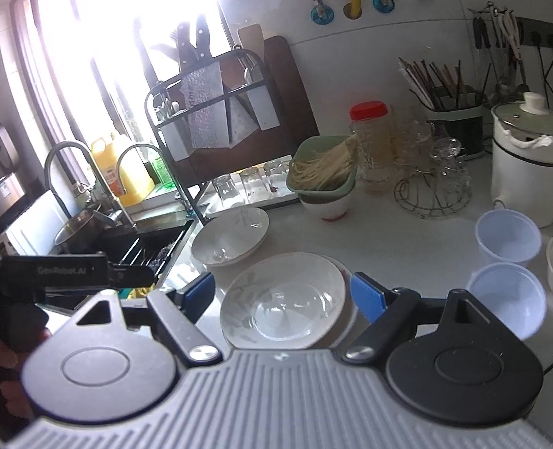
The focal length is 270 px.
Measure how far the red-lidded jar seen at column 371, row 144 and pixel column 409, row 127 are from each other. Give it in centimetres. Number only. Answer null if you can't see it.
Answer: 9.4
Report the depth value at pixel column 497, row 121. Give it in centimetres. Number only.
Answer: 29.5
